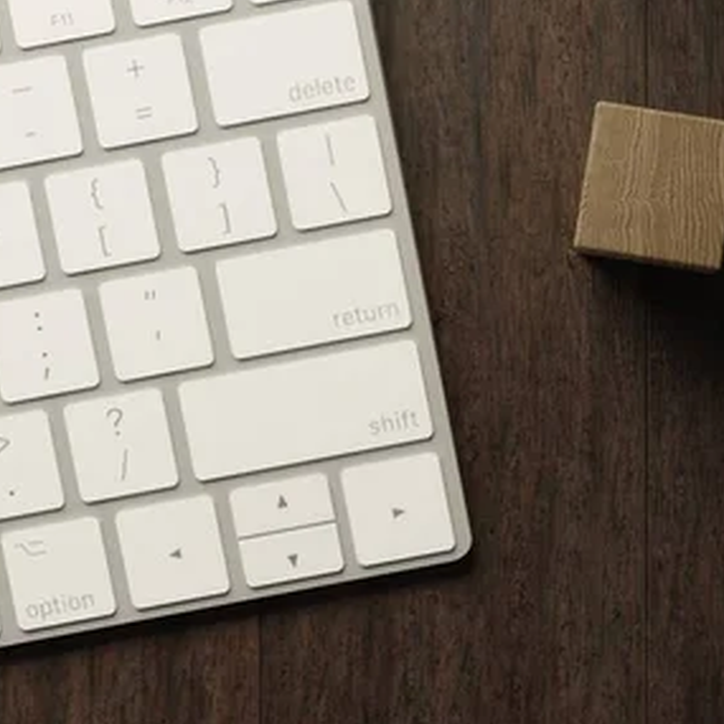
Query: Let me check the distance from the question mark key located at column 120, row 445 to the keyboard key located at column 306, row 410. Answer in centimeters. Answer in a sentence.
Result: A string stretched from the question mark key located at column 120, row 445 to the keyboard key located at column 306, row 410 would measure 3.0 cm.
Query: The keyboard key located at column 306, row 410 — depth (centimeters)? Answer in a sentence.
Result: Looking through the camera, the keyboard key located at column 306, row 410 is about 40.3 cm away.
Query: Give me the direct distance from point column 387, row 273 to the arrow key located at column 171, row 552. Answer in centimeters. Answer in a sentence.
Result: Measured point to point, point column 387, row 273 and the arrow key located at column 171, row 552 are 5.5 cm apart.
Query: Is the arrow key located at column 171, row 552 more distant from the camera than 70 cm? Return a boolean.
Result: False
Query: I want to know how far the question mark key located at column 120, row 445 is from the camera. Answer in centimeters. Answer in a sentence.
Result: From the lens, the question mark key located at column 120, row 445 is about 40.2 cm away.
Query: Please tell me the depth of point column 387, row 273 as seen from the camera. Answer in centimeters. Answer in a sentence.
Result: The z-distance from the camera to point column 387, row 273 is 40.4 cm.
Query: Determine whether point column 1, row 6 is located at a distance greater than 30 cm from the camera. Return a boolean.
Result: True
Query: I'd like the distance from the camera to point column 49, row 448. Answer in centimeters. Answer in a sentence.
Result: Point column 49, row 448 has a depth from the camera of 40.2 cm.
